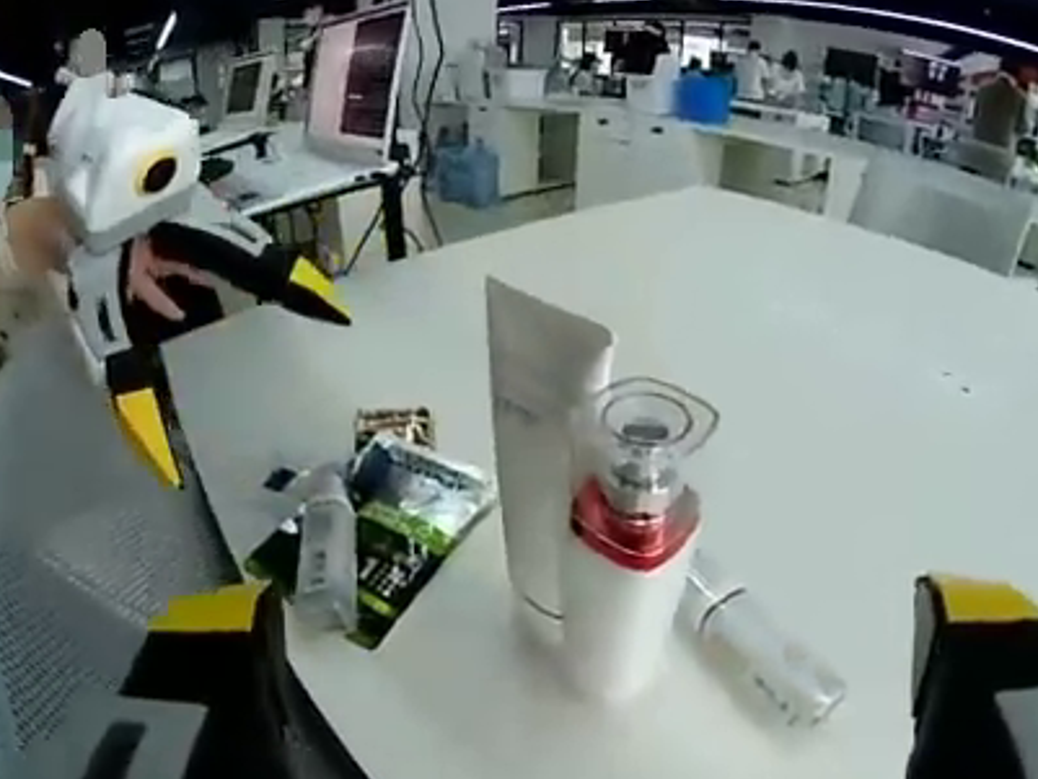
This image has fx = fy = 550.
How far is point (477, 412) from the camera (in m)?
0.434
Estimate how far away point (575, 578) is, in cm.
18.8
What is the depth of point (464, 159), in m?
3.596
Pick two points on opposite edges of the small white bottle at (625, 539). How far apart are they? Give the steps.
Actual size ≈ 4.2 cm
Edges: (569, 531), (692, 549)
Size in the image = √((692 − 569)² + (549 − 531)²) = 124 px
